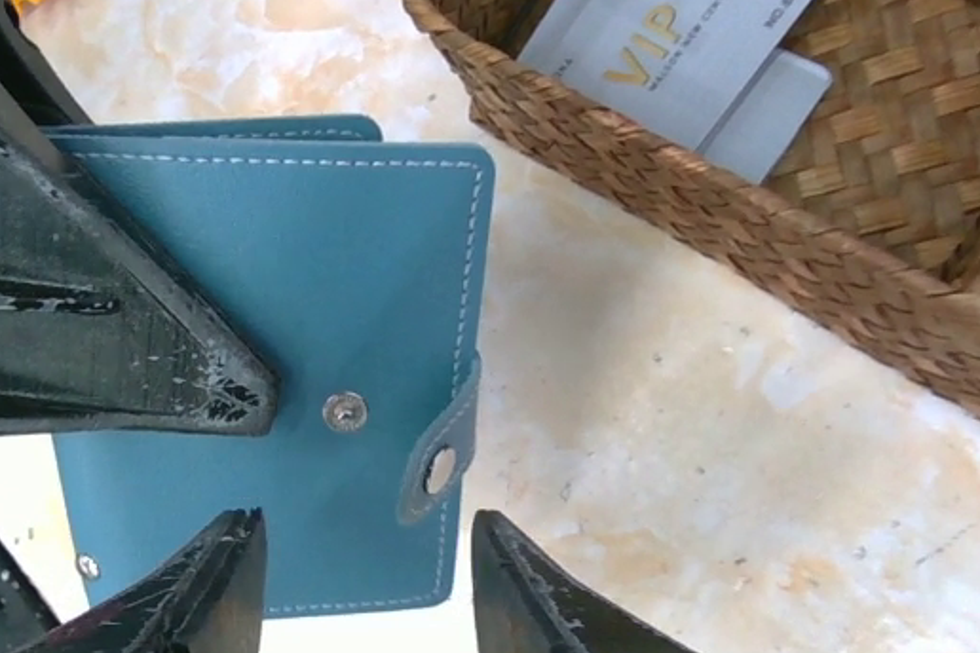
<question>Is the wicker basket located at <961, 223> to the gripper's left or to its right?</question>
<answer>Right.</answer>
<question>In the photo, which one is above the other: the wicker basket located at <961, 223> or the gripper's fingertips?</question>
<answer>The wicker basket located at <961, 223>.</answer>
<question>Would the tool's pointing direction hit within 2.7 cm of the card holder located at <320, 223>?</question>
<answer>No.</answer>
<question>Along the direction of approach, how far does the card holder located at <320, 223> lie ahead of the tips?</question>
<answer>3.8 cm.</answer>
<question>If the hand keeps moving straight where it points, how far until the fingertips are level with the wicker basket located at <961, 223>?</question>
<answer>10.3 cm.</answer>
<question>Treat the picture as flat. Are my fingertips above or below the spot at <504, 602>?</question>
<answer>Above.</answer>
